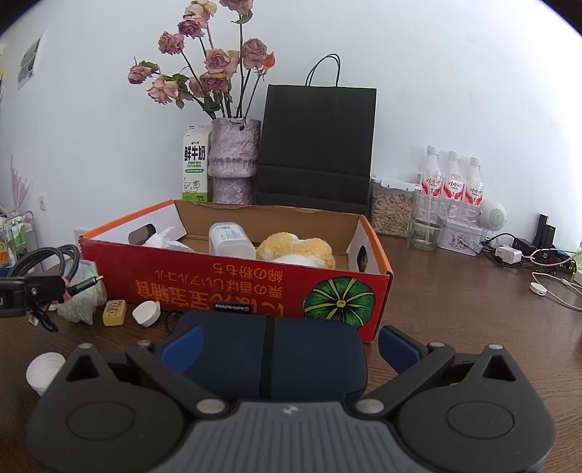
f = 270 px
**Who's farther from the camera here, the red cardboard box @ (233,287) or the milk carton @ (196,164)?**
the milk carton

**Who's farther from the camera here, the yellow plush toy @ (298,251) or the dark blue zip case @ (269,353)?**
the yellow plush toy

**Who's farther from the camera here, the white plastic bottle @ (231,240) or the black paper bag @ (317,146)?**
the black paper bag

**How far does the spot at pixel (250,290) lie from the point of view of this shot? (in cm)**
22.5 cm

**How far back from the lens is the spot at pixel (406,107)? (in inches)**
21.9 in

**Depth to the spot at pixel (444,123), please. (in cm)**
54.4 cm

